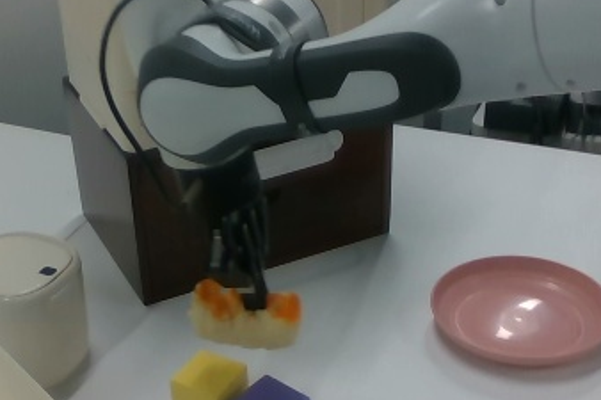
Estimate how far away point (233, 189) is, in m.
0.975
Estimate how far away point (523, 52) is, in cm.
68.4
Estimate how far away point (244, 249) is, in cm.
102.5
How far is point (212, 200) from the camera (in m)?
0.979
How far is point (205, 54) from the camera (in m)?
0.792
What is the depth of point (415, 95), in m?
0.711
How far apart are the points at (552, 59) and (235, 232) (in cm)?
39.2
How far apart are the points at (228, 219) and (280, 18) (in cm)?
22.1
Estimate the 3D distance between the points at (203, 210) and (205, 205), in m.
0.007
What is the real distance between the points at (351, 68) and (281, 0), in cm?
15.5
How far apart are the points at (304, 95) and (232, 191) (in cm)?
23.9
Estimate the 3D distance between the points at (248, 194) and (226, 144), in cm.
18.2
